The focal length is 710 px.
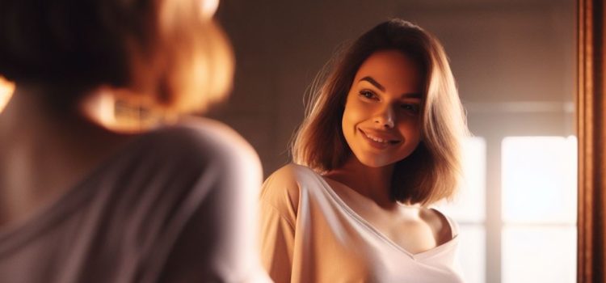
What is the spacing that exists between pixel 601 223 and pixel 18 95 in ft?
3.19

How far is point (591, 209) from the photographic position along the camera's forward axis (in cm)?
112

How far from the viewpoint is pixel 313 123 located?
1.01 m

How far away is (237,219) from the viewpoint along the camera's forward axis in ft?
1.29

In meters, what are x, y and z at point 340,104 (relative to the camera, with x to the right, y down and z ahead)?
(0.05, -0.05, 1.00)

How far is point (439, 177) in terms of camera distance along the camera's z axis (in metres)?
1.04

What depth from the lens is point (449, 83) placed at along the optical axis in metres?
0.98

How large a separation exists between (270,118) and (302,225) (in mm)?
876

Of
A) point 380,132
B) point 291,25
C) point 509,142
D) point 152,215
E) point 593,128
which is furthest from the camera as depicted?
point 509,142

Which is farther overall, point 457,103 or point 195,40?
point 457,103

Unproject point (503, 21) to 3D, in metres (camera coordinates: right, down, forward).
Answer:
(0.54, -0.33, 1.91)

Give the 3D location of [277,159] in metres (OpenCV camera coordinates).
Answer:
(-0.06, 0.04, 1.73)

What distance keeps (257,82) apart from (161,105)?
4.54 feet

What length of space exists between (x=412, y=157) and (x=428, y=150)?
0.04 meters

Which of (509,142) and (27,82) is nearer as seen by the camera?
(27,82)

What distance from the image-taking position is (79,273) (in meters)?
0.38

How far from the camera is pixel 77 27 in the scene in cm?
39

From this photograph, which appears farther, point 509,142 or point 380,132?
point 509,142

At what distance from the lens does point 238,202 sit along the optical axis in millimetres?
396

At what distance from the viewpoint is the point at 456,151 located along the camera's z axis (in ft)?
3.37

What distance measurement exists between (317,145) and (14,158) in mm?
635

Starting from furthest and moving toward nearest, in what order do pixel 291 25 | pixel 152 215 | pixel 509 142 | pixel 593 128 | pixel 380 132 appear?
pixel 509 142
pixel 291 25
pixel 593 128
pixel 380 132
pixel 152 215

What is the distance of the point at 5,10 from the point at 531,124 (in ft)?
5.95
